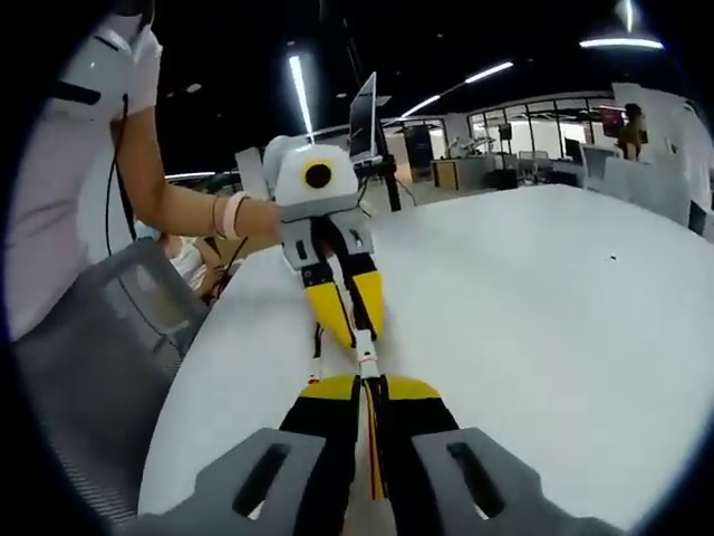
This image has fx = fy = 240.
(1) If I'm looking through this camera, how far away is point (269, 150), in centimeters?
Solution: Around 19.4 cm
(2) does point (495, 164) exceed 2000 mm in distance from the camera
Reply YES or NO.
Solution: YES
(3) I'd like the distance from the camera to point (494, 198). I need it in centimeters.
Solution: Around 60.0 cm
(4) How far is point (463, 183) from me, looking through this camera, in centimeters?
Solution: Around 438.9 cm
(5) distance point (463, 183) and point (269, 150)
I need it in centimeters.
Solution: Around 502.4 cm
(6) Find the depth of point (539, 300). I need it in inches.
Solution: Around 7.4 in
